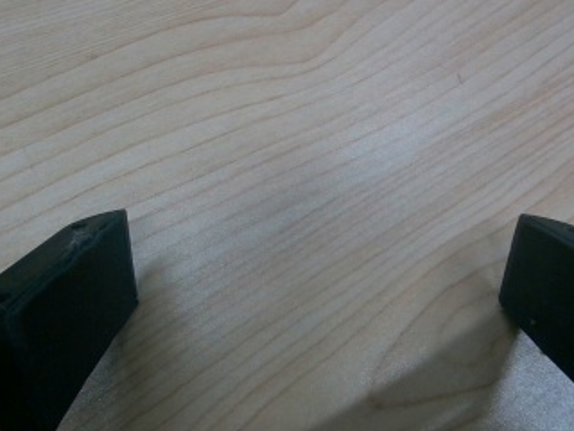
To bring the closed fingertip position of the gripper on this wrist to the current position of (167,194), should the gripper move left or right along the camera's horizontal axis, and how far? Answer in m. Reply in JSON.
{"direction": "left", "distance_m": 0.042}

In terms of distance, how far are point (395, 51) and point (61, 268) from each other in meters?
0.122

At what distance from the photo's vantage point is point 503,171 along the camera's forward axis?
114 millimetres

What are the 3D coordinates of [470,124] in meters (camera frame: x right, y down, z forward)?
(0.057, -0.028, 0.121)

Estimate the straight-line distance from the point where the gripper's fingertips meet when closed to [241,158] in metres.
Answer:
0.032

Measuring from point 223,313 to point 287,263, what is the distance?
0.021 m

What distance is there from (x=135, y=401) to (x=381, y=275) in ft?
0.214

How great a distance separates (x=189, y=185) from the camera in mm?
111

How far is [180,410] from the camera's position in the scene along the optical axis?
0.086 metres

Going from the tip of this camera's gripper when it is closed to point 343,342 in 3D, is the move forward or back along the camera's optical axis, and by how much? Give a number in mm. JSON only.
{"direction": "back", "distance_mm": 21}

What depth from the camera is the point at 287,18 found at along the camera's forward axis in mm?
140

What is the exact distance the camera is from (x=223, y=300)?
3.81 inches

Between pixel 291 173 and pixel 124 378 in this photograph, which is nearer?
pixel 124 378

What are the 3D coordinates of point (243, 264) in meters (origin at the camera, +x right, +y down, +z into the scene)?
(-0.011, 0.013, 0.101)

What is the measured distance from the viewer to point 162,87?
126 millimetres

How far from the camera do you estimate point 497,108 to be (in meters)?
0.124

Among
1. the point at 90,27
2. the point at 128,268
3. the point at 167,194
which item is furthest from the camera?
the point at 90,27

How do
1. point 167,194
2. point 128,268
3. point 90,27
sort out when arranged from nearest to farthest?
point 128,268, point 167,194, point 90,27

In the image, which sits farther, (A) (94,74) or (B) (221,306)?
(A) (94,74)

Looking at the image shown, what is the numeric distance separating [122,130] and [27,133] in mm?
29

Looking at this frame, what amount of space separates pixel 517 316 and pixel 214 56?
11.8cm

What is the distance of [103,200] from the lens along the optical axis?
10.8 centimetres

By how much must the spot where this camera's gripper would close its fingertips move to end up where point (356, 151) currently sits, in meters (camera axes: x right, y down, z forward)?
(0.012, -0.026, 0.002)

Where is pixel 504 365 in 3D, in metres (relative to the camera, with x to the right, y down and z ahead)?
(0.051, 0.035, 0.091)

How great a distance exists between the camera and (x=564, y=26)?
0.459ft

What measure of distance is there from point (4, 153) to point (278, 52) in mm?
92
